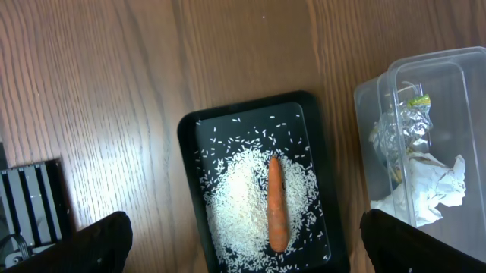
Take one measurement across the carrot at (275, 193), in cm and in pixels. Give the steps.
Real span ≈ 13.5 cm
Endpoints: (273, 157), (279, 251)
Span in pixels = √((279 − 273)² + (251 − 157)²) = 94 px
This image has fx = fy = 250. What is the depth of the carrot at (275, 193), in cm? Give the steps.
Distance = focal length × real span / span in pixels = 250 × 13.5 / 94 = 35.9 cm
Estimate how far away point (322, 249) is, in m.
0.370
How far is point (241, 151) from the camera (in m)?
0.355
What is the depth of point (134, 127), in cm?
34.6
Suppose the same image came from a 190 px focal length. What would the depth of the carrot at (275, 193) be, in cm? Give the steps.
Distance = focal length × real span / span in pixels = 190 × 13.5 / 94 = 27.3 cm
